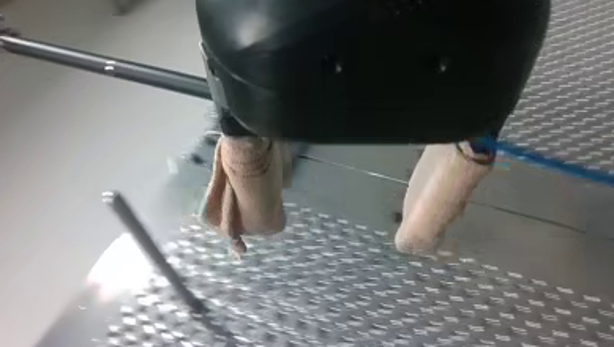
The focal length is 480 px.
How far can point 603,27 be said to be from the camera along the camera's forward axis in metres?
0.62

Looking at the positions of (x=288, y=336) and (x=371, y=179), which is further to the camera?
(x=371, y=179)

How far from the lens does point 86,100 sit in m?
1.80

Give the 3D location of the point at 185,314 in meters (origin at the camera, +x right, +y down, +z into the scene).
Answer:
(-0.107, 0.125, 0.424)

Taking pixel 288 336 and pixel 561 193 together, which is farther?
pixel 561 193

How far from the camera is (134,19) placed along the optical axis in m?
2.21

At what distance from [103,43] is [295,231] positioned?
1.94 metres

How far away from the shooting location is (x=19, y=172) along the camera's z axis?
157.0cm

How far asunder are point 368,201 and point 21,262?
3.887 feet

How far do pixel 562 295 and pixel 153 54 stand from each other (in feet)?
6.24

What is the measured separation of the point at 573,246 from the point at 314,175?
0.26 meters

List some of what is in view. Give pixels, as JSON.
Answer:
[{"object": "cable", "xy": [562, 164]}]

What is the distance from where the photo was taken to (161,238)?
48.6 cm

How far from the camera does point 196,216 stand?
500mm

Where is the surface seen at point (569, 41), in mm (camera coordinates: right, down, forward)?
(336, -169, 615)

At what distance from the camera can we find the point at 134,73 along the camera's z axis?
2.469 ft

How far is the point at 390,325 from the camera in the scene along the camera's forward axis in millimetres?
393

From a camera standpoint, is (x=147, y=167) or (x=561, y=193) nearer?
(x=561, y=193)
